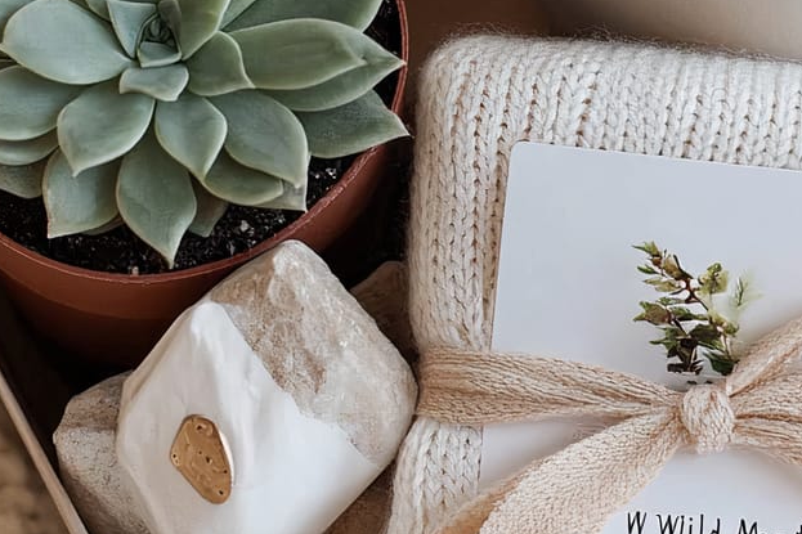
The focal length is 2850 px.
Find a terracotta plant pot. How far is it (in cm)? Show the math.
Location: (153, 294)
Edge pixels: (10, 294), (389, 158)
Size in the image = sqrt((389 - 10)**2 + (294 - 158)**2) = 403 px
Physical size ~ 6.2 cm
Distance = focal length * physical size / size in the image = 2850 * 6.2 / 403 = 43.8 cm
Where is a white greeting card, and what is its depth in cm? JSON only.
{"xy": [738, 512], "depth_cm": 42.4}
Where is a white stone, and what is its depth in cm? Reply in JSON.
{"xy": [264, 417], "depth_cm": 42.0}
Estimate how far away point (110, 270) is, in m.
0.43
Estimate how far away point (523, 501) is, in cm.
41.3
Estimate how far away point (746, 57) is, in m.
0.44
